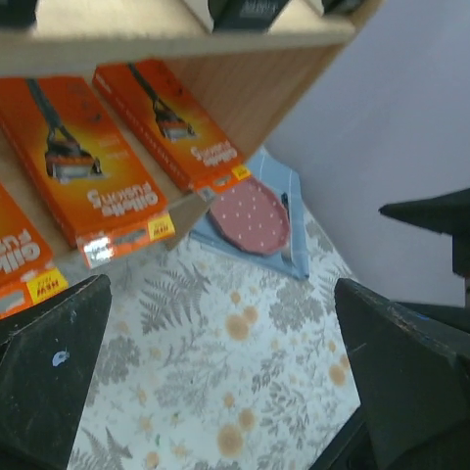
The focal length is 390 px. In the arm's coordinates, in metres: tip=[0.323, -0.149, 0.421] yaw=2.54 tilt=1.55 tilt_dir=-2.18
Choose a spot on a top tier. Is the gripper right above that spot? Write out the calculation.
Top tier: pixel (77, 33)
Where the gripper would land: (41, 449)
Gap right in the picture ≈ -0.079 m, after correcting for the viewing angle (in raw pixels, the point is right of the landing spot)
Gap up in the picture ≈ 0.069 m
Picture right, in the arm's axes = (cos(yaw), sin(yaw)) = (cos(2.54), sin(2.54)) = (-0.824, 0.566)
Picture up, in the arm's axes = (-sin(yaw), cos(yaw)) = (-0.566, -0.824)
Move = gap right · picture right + gap up · picture up = -0.079 · (-0.824, 0.566) + 0.069 · (-0.566, -0.824) = (0.026, -0.102) m
New position = tip + move = (0.323, -0.149) + (0.026, -0.102) = (0.349, -0.251) m
Length of the move = √(0.026² + (-0.102)²) = 0.105 m
Lined up (within 0.02 m)? 0.105 ≥ 0.02, so no
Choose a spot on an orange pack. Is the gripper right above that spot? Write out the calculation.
Orange pack: pixel (162, 113)
Where the gripper would land: (41, 449)
Gap right in the picture ≈ 0.002 m
Gap up in the picture ≈ 0.315 m
Picture right, in the arm's axes = (cos(yaw), sin(yaw)) = (cos(2.54), sin(2.54)) = (-0.824, 0.566)
Picture up, in the arm's axes = (-sin(yaw), cos(yaw)) = (-0.566, -0.824)
Move = gap right · picture right + gap up · picture up = 0.002 · (-0.824, 0.566) + 0.315 · (-0.566, -0.824) = (-0.180, -0.258) m
New position = tip + move = (0.323, -0.149) + (-0.180, -0.258) = (0.143, -0.407) m
Length of the move = √((-0.180)² + (-0.258)²) = 0.315 m
Lined up (within 0.02 m)? 0.315 ≥ 0.02, so no
